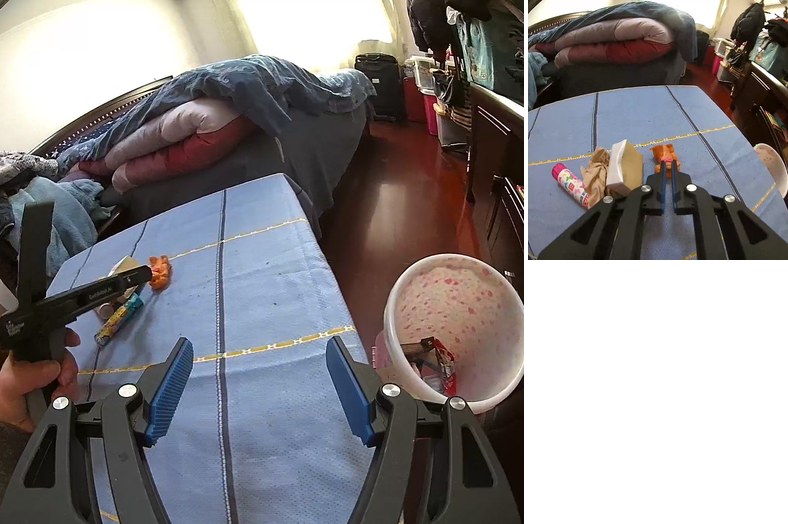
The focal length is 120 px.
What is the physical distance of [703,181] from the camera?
141 mm

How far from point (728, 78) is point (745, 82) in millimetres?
730

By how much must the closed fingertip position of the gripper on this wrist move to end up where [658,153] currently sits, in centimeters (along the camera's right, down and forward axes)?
(-1.1, -1.0, 1.4)

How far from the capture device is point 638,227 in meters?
0.04

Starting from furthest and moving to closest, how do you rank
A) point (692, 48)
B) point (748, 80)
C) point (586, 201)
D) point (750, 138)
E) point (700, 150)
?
point (748, 80)
point (750, 138)
point (692, 48)
point (700, 150)
point (586, 201)

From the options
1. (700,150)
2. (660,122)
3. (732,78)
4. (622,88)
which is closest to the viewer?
(700,150)

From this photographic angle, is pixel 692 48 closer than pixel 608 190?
No

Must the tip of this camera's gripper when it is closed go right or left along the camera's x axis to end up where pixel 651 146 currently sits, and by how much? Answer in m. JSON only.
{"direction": "left", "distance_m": 0.021}

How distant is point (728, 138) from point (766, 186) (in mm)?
122

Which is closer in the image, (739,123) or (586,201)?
(586,201)

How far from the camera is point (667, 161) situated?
133mm

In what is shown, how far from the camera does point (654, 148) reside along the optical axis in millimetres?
145

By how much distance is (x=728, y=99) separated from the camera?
1389 millimetres

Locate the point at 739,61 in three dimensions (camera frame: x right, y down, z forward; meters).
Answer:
(1.007, -0.895, 1.130)

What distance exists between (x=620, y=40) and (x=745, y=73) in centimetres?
129.2

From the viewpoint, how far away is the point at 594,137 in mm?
167

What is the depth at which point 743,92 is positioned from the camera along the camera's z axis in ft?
3.19

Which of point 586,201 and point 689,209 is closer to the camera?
point 689,209

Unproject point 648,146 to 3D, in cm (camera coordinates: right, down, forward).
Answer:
(-1.3, 2.3, 16.9)

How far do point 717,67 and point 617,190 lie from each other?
2.41 m

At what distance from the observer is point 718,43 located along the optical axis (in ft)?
5.31

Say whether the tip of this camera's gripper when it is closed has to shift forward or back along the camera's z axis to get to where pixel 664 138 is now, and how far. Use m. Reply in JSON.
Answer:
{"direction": "forward", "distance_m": 0.054}

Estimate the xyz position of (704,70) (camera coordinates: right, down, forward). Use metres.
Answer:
(0.857, -1.150, 2.029)

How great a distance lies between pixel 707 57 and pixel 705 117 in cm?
255.4

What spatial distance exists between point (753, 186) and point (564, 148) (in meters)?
0.30

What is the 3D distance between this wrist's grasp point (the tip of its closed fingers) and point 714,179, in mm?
71

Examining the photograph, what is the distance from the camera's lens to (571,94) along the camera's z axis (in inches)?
18.60
